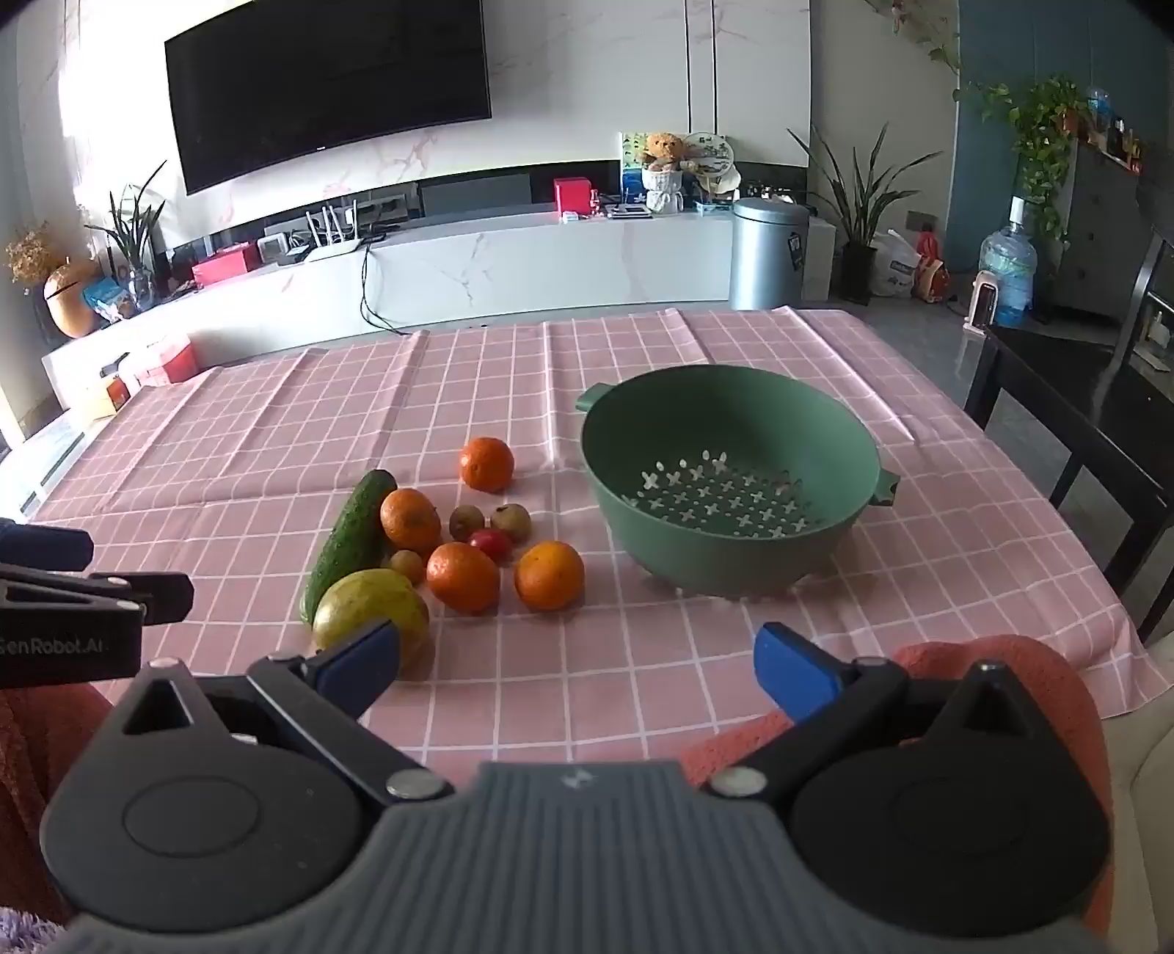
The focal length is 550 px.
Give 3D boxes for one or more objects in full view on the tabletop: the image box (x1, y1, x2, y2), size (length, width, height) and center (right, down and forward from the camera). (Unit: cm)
orange fruit: [514, 540, 585, 611], [4.0, 3.3, 3.6], [-2.2, 6.6, 33.0] cm
orange fruit: [426, 542, 500, 613], [4.2, 3.1, 3.9], [-7.5, 6.6, 33.1] cm

